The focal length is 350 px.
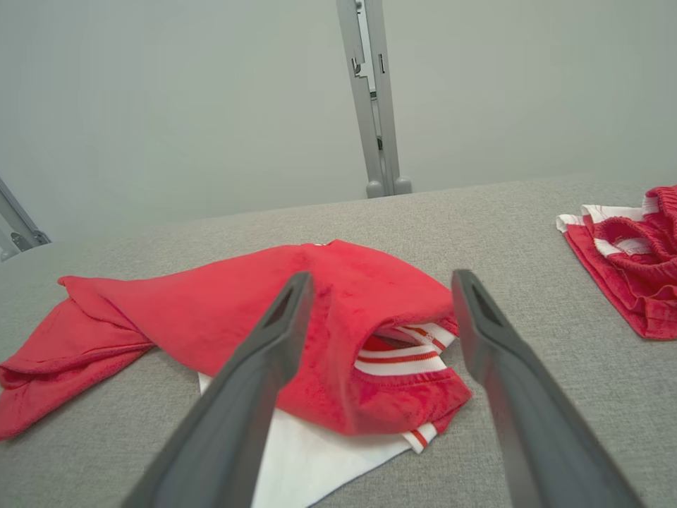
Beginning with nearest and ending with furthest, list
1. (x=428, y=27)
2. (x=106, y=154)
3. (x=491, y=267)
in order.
1. (x=491, y=267)
2. (x=428, y=27)
3. (x=106, y=154)

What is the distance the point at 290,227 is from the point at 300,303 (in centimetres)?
35.3

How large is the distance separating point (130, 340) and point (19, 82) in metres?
0.887

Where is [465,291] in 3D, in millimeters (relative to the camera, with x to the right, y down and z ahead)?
(35, 11, 94)

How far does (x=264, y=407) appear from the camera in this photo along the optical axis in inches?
2.89

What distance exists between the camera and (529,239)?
0.322 metres

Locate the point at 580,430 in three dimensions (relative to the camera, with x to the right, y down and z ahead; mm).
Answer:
(43, 32, 58)

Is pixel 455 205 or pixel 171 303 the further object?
pixel 455 205

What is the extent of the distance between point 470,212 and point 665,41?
1.985 feet

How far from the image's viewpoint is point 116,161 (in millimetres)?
894

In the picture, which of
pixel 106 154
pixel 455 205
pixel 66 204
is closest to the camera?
pixel 455 205

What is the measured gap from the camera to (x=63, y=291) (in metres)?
0.419

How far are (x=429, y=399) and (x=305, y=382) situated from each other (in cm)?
7.5

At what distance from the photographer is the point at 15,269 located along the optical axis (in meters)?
0.516

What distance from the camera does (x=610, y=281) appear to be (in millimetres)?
250

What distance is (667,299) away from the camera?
210 mm

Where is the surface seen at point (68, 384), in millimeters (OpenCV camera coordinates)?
(-203, 98, 273)

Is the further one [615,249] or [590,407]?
[615,249]

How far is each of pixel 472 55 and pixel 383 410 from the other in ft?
2.319

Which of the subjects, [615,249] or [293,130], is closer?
[615,249]

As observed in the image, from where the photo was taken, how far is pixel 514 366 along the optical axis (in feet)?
0.236

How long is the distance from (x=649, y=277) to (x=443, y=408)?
0.574 ft

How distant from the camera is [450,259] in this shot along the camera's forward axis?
12.53 inches
